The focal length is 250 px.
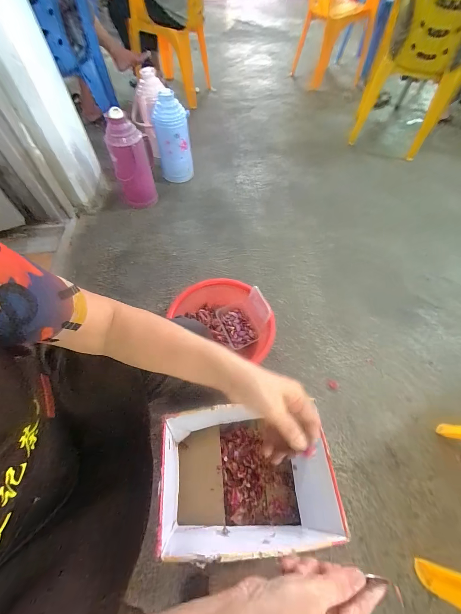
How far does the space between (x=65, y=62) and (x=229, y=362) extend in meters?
1.660

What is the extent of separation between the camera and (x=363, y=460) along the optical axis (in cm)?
71.1

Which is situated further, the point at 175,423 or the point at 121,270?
the point at 121,270

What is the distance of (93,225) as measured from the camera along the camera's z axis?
1.228m

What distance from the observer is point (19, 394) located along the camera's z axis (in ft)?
0.893

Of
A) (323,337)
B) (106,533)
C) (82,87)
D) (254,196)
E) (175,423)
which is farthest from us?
(82,87)

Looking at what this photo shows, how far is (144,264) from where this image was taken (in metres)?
1.071

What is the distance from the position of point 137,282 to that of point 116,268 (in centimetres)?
12.9

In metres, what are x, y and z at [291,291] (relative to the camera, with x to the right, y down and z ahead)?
(0.244, -0.061, 0.995)

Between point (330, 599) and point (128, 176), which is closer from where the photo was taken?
point (330, 599)

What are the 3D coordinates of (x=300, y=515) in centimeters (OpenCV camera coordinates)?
(17.1, 51.3, 61.7)

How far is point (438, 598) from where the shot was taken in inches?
22.60

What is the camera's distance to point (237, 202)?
51.12 inches

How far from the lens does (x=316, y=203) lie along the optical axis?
1242 mm

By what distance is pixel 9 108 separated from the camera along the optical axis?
2.677 feet

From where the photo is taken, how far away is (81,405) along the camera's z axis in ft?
1.367

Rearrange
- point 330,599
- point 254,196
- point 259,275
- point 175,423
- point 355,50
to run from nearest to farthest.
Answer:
1. point 330,599
2. point 175,423
3. point 259,275
4. point 254,196
5. point 355,50

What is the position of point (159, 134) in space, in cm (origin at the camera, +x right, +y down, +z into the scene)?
(-34.6, -84.0, 121.9)

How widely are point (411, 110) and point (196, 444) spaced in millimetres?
2612

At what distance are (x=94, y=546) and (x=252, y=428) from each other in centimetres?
45.4

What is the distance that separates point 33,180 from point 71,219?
182 millimetres

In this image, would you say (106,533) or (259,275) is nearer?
(106,533)

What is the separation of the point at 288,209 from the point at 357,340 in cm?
73.1
